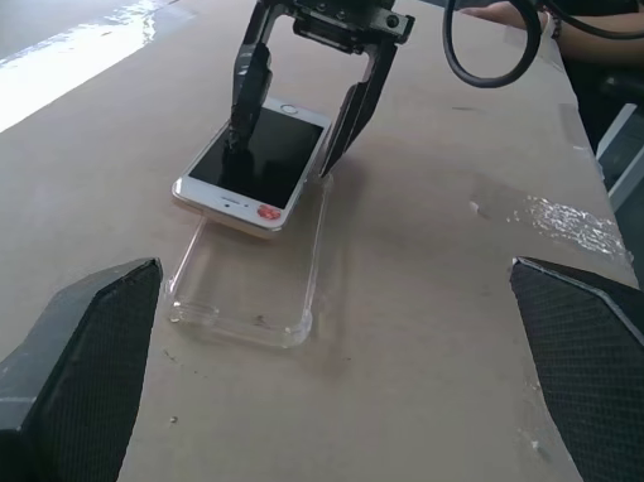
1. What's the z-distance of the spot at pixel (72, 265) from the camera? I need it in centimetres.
Depth: 20.0cm.
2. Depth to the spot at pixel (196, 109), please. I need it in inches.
12.4in, roughly.
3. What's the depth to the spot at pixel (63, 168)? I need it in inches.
It's 9.6in away.
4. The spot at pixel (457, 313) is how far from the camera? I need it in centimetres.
That's 23.3cm.
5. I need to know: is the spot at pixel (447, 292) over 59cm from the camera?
Nope
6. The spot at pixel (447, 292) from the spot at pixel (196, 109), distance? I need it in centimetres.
It comes to 19.3cm.
